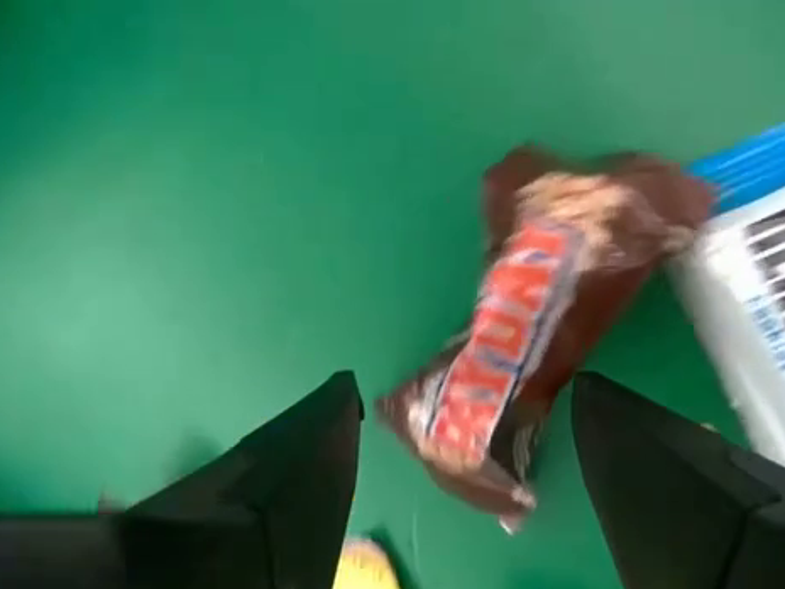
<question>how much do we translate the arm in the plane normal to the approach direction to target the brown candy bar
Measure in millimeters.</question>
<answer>I'd say 21 mm right and 32 mm up.</answer>
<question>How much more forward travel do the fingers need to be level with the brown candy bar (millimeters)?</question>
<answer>About 7 mm, forward only.</answer>
